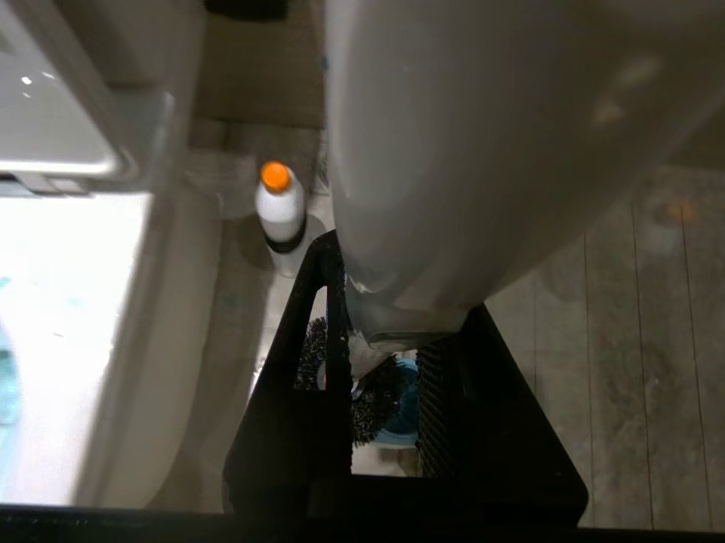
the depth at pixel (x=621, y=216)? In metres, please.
It's about 0.836 m away.
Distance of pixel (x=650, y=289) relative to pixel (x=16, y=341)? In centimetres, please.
Around 84.5 cm, point to point.
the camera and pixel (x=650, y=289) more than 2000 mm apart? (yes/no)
no
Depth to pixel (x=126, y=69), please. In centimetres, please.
Estimated at 31.3 cm.
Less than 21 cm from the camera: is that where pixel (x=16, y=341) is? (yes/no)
no
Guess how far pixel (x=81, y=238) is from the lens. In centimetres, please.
Estimated at 35.7 cm.
